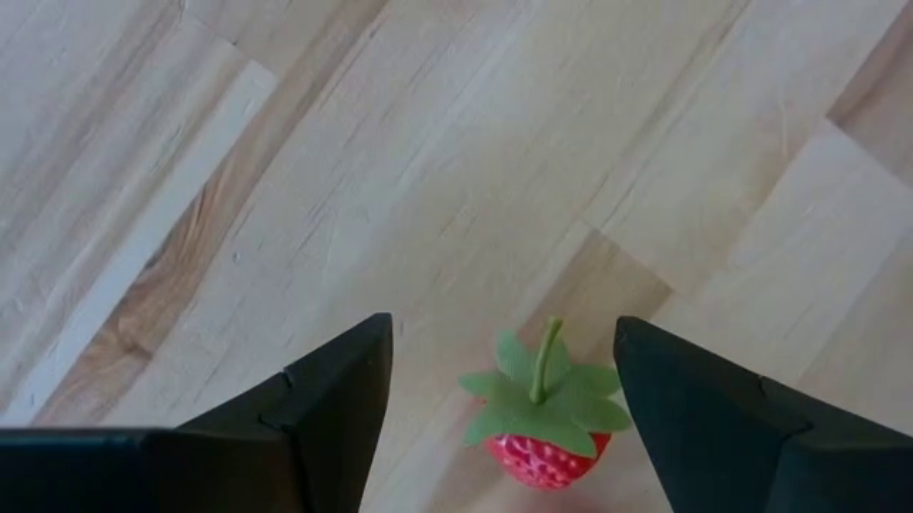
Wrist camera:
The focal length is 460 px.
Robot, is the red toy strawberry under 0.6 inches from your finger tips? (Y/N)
N.

